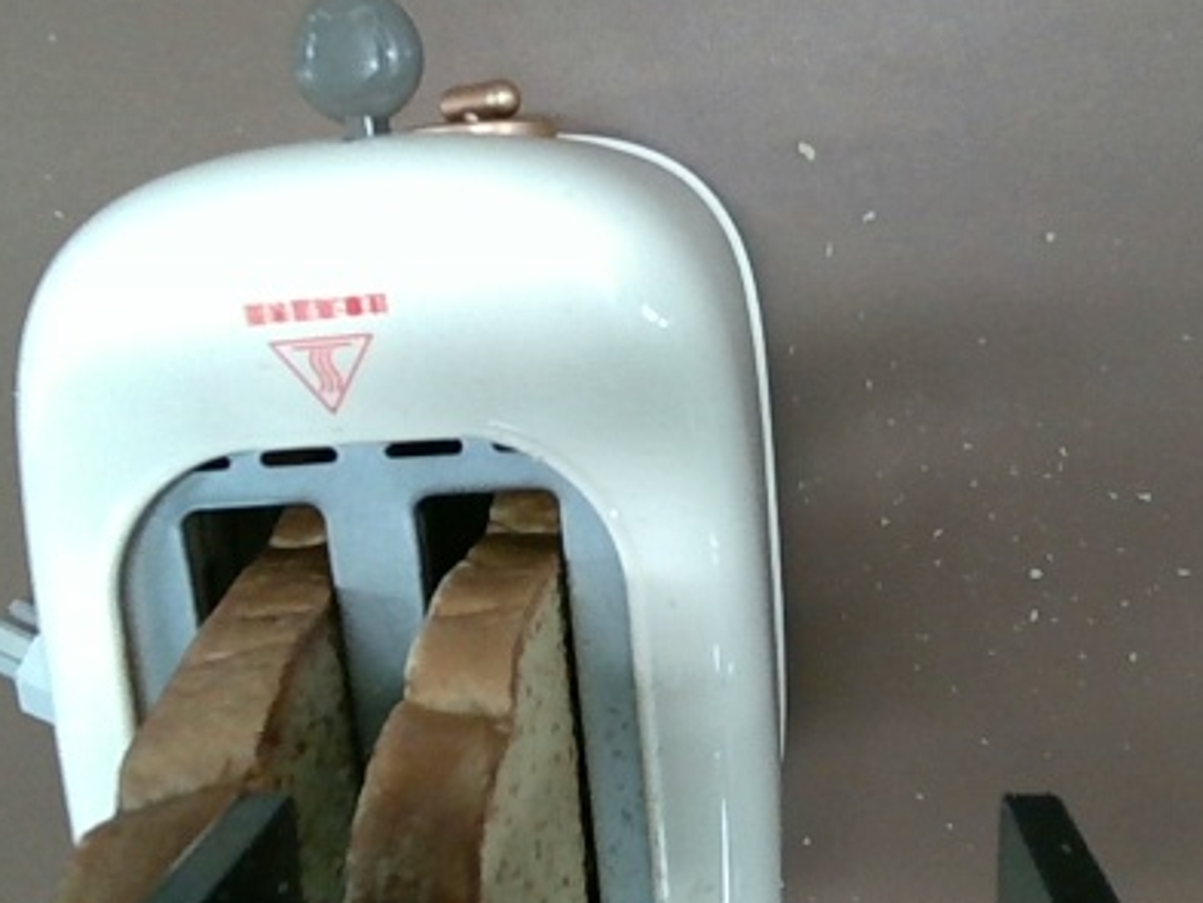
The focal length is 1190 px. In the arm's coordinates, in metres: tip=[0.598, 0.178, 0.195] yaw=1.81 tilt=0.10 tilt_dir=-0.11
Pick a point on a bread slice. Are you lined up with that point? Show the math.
Bread slice: pixel (475, 846)
Spot straight below the gripper: (678, 686)
Offset right in the picture ≈ -0.021 m
Offset up in the picture ≈ 0.005 m, ignoring height (the point only appears below the landing spot because of the viewpoint)
Picture right, in the arm's axes = (cos(yaw), sin(yaw)) = (cos(1.81), sin(1.81)) = (-0.237, 0.972)
Picture up, in the arm's axes = (-sin(yaw), cos(yaw)) = (-0.972, -0.237)
Move = offset right · picture right + offset up · picture up = -0.021 · (-0.237, 0.972) + 0.005 · (-0.972, -0.237) = (0.000, -0.022) m
Target = tip + move = (0.598, 0.178) + (0.000, -0.022) = (0.598, 0.156) m
Distance to move = √(0.000² + (-0.022)²) = 0.022 m
Lined up (within 0.02 m)? 0.022 ≥ 0.02, so no
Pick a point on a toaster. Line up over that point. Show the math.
Toaster: pixel (662, 325)
Spot straight below the gripper: (678, 686)
Offset right in the picture ≈ -0.001 m
Offset up in the picture ≈ 0.062 m
Picture right, in the arm's axes = (cos(yaw), sin(yaw)) = (cos(1.81), sin(1.81)) = (-0.237, 0.972)
Picture up, in the arm's axes = (-sin(yaw), cos(yaw)) = (-0.972, -0.237)
Move = offset right · picture right + offset up · picture up = -0.001 · (-0.237, 0.972) + 0.062 · (-0.972, -0.237) = (-0.060, -0.016) m
Target = tip + move = (0.598, 0.178) + (-0.060, -0.016) = (0.538, 0.162) m
Distance to move = √((-0.060)² + (-0.016)²) = 0.062 m
Lined up before moving (within 0.02 m)? 0.062 ≥ 0.02, so no
